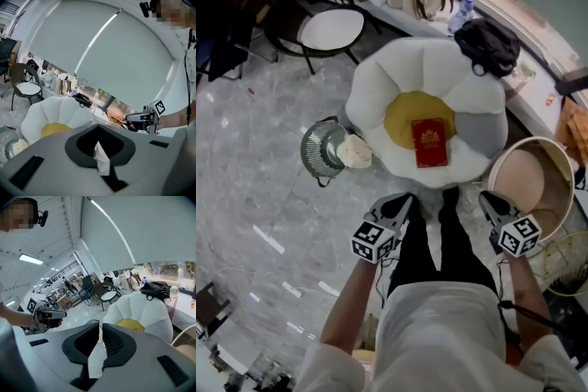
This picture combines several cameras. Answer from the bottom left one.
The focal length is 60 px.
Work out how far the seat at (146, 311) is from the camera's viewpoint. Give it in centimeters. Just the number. 46
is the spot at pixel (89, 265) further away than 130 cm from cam Yes.
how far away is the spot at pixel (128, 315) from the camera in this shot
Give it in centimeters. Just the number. 72
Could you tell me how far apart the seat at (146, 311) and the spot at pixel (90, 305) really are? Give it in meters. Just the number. 1.92
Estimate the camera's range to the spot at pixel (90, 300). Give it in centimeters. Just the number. 249
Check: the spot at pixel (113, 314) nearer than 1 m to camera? Yes.
